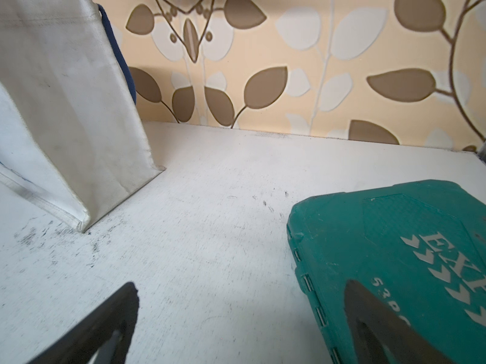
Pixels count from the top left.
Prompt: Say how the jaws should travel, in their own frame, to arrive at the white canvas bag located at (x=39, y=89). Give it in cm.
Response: left 22.1 cm / up 7.0 cm / forward 17.8 cm

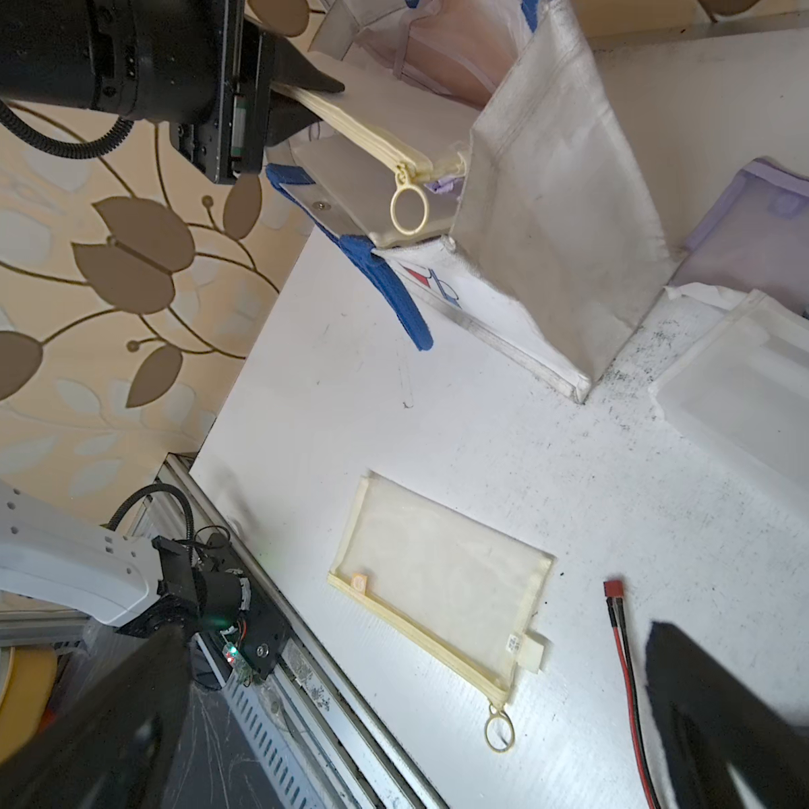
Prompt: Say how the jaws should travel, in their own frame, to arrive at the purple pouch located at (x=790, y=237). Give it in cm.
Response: right 29.8 cm / up 3.3 cm / forward 31.1 cm

